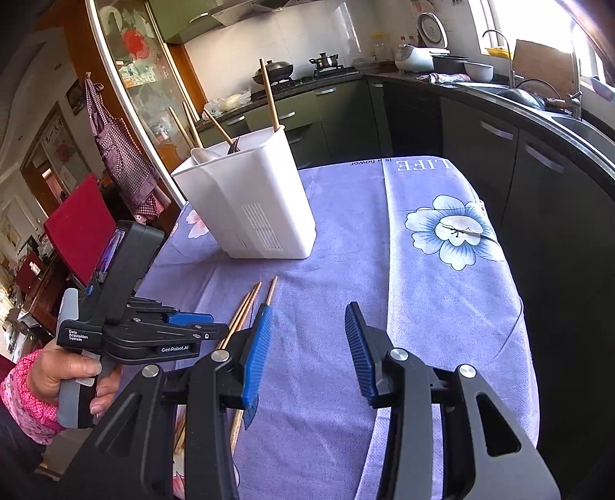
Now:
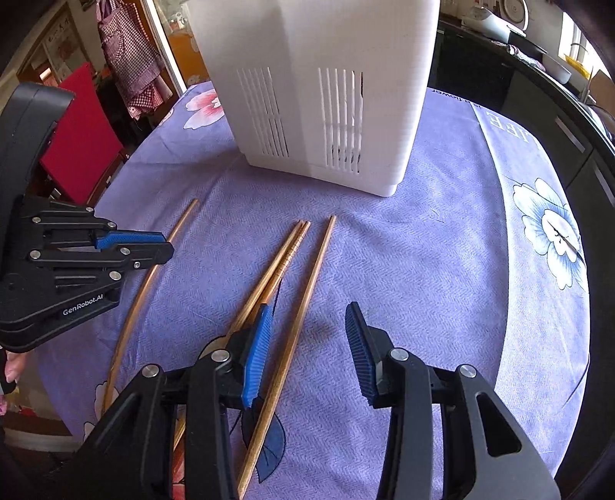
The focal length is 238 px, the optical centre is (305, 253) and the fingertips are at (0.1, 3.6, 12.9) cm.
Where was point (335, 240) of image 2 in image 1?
[277, 288]
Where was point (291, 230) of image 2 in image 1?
[253, 289]
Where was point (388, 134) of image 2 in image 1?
[283, 227]
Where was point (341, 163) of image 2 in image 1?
[272, 246]
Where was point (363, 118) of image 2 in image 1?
[269, 222]
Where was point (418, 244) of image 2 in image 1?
[322, 278]
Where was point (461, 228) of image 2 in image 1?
[354, 261]
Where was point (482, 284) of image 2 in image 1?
[369, 289]
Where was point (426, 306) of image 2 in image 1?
[328, 310]
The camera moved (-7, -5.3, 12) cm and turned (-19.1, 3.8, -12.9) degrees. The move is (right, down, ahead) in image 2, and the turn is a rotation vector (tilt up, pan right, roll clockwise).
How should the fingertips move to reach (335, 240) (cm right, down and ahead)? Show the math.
Match in image 1: (277, 288)
Lens distortion: small
Without the rotation = (277, 288) rotated by (19.1, -3.8, 12.9) degrees = (262, 199)
Parallax in x = 262 - 335 = -73 px
Pixels from centre = 262 - 305 = -43 px
Depth = (focal length × move right - pixels from centre × move ahead) / parallax = (238 × (-7) - (-43) × 12) / (-73) = (-1666 - (-516)) / (-73) = -1150 / (-73) = 15.8 cm
Right of the camera = (x - centre x) × depth / focal length = (335 - 305) × 15.8 / 238 = 2.0 cm
Down from the camera = (y - centre y) × depth / focal length = (240 - 253) × 15.8 / 238 = -0.9 cm
From the fingertips = (right, down, depth) - fingertips = (2.0, -0.9, 15.8) - (0.1, 3.6, 12.9) = (1.9, -4.5, 2.9) cm
Between the fingers? no
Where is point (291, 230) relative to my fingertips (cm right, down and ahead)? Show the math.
Match in image 1: (253, 289)
Lens distortion: small
Without the rotation = (253, 289) rotated by (19.1, -3.8, 12.9) degrees = (237, 195)
Parallax in x = 237 - 291 = -54 px
Pixels from centre = 237 - 305 = -68 px
Depth = (focal length × move right - pixels from centre × move ahead) / parallax = (238 × (-7) - (-68) × 12) / (-54) = (-1666 - (-816)) / (-54) = -850 / (-54) = 15.7 cm
Right of the camera = (x - centre x) × depth / focal length = (291 - 305) × 15.7 / 238 = -0.9 cm
Down from the camera = (y - centre y) × depth / focal length = (230 - 253) × 15.7 / 238 = -1.5 cm
From the fingertips = (right, down, depth) - fingertips = (-0.9, -1.5, 15.7) - (0.1, 3.6, 12.9) = (-1.0, -5.1, 2.8) cm
Between the fingers? no
